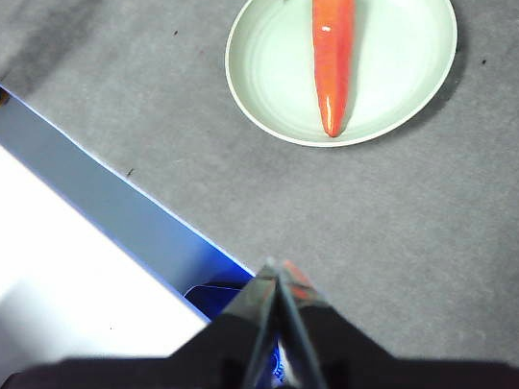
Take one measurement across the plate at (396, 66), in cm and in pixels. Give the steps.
Real span ≈ 19.8 cm
Opposite edges: (224, 60), (455, 48)
Span in the image = sqrt((455 - 224)^2 + (60 - 48)^2) = 231 px
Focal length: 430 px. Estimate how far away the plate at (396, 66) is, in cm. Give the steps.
Depth = focal length * real span / span in the image = 430 * 19.8 / 231 = 36.9 cm
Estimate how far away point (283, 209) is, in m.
0.37
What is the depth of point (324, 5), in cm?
37.4
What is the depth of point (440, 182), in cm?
34.0
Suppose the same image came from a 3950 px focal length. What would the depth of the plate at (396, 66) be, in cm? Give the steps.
Depth = focal length * real span / span in the image = 3950 * 19.8 / 231 = 338.6 cm
